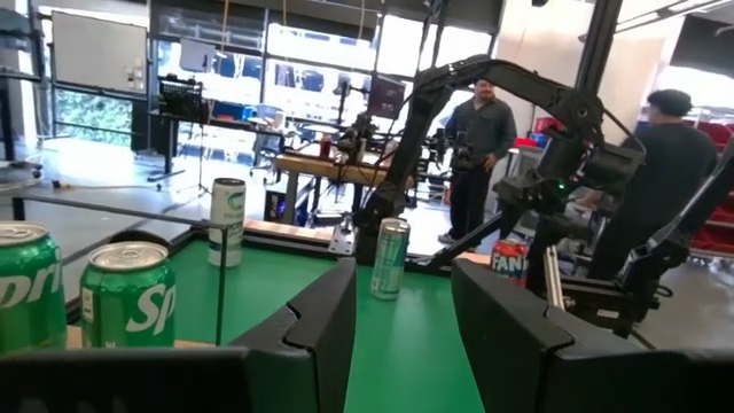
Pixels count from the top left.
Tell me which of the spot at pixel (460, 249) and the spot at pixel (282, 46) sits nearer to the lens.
The spot at pixel (460, 249).
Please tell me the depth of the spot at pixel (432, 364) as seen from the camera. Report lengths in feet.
About 1.7 feet.
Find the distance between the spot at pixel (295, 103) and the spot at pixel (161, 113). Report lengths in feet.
About 4.3 feet.
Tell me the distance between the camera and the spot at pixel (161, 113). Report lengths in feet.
About 11.7 feet.
